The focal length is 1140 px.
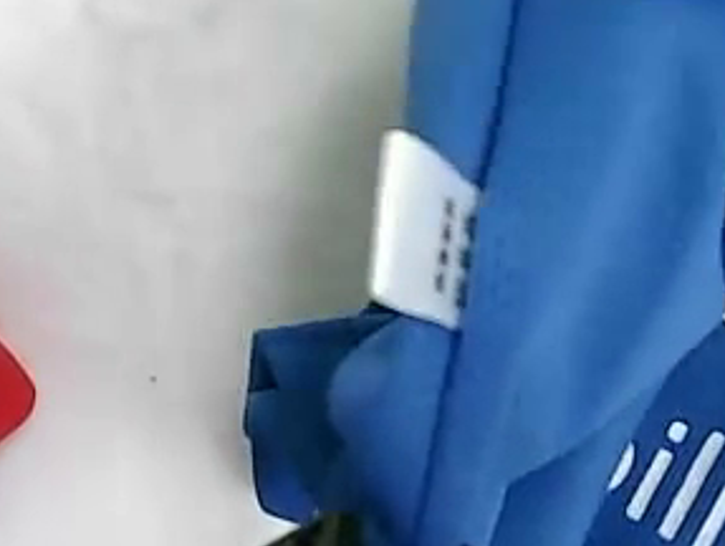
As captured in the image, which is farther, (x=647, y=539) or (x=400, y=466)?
(x=647, y=539)

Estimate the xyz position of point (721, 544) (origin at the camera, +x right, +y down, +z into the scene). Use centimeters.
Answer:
(6.0, 4.6, 18.6)

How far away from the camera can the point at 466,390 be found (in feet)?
0.402

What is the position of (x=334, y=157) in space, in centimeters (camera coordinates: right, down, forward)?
(-0.4, -1.9, 19.2)

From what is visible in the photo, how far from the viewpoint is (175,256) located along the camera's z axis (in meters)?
0.199

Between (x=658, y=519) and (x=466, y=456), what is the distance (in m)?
0.078

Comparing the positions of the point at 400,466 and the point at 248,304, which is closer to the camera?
the point at 400,466

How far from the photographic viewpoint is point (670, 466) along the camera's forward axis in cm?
18.4

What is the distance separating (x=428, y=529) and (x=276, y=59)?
9.5 cm

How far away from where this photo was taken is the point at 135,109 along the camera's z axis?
196 mm

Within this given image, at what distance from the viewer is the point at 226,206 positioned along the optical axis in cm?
19.6

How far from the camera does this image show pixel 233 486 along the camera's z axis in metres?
0.203

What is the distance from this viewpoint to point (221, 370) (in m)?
0.201

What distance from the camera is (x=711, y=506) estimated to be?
0.185m

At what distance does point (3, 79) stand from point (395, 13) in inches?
2.63

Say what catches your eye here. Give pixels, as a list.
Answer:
- small white label (438, 261)
